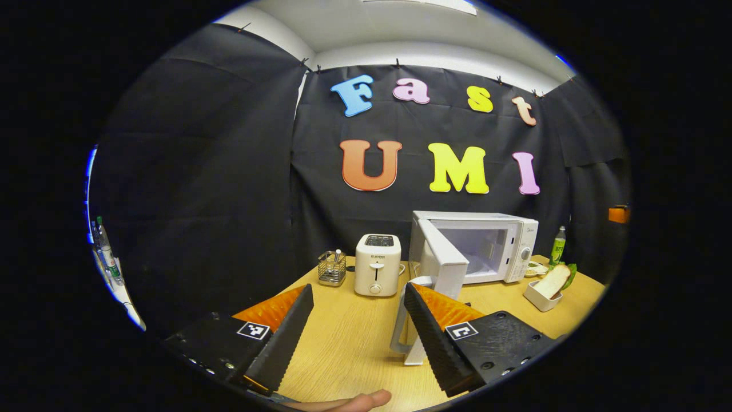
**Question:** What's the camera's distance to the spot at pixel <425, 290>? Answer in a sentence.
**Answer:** The range from the camera to the spot at pixel <425, 290> is 12.7 centimetres.

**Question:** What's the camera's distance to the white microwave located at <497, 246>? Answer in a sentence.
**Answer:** The range from the camera to the white microwave located at <497, 246> is 45.3 centimetres.

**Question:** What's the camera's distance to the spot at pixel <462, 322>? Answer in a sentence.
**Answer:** The range from the camera to the spot at pixel <462, 322> is 7.3 centimetres.

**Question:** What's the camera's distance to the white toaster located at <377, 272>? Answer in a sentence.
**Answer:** The range from the camera to the white toaster located at <377, 272> is 42.2 centimetres.

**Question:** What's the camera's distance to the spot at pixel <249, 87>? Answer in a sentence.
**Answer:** The range from the camera to the spot at pixel <249, 87> is 52.6 centimetres.

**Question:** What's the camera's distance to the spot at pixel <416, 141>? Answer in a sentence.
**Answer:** The range from the camera to the spot at pixel <416, 141> is 85.1 centimetres.

